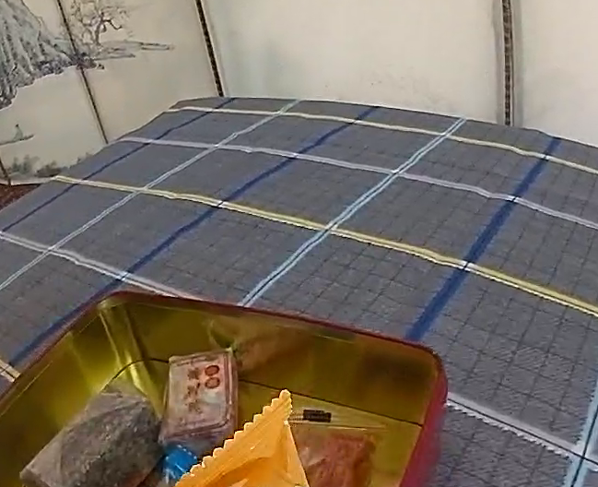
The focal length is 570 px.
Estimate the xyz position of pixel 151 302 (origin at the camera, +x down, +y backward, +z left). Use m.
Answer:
(0.028, -0.272, 0.072)

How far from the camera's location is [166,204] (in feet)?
1.588

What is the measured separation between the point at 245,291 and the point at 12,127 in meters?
1.441

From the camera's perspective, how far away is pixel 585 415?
9.34 inches

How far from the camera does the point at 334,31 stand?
2.613 feet

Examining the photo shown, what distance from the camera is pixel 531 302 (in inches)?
12.28

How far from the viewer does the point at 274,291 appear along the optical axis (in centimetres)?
34.7

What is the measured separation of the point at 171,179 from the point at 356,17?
1.336 feet

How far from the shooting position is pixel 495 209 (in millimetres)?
411

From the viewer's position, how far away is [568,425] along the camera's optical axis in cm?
23.3

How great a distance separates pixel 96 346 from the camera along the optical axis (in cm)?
27.0

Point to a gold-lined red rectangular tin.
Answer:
(421, 432)

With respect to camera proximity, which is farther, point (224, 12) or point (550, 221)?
point (224, 12)

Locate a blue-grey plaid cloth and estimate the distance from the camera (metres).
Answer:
[550,302], 0.311 metres

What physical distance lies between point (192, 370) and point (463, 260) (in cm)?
19.1

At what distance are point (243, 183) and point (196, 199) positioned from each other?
45 millimetres

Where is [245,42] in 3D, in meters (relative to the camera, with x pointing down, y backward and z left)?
(-0.336, -0.896, 0.077)

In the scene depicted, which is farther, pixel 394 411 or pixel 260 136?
pixel 260 136

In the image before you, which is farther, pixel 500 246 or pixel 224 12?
pixel 224 12
